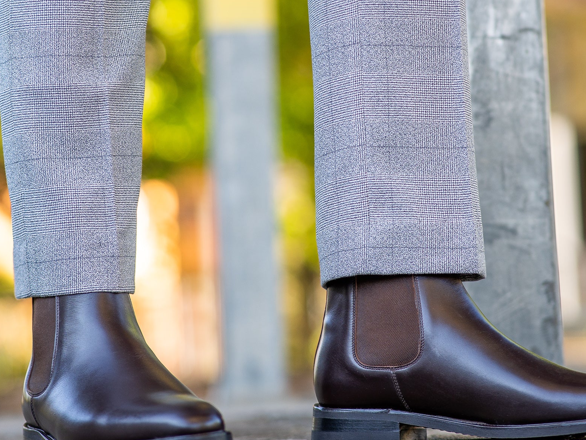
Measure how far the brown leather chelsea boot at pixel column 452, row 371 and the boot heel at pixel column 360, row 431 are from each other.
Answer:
0.3 ft.
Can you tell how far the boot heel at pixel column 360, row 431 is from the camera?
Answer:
4.4 ft.
